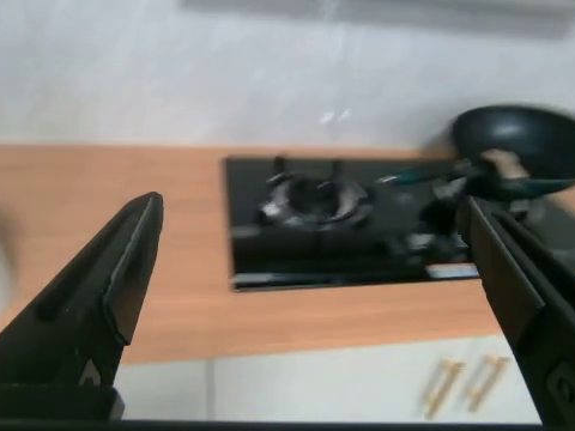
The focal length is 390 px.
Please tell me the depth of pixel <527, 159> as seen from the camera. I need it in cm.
85.2 centimetres

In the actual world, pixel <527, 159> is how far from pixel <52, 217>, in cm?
94.8 centimetres

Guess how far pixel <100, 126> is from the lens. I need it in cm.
91.1 centimetres

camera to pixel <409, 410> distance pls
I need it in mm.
701 millimetres

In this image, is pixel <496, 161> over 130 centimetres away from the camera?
no

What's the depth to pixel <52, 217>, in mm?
653 millimetres

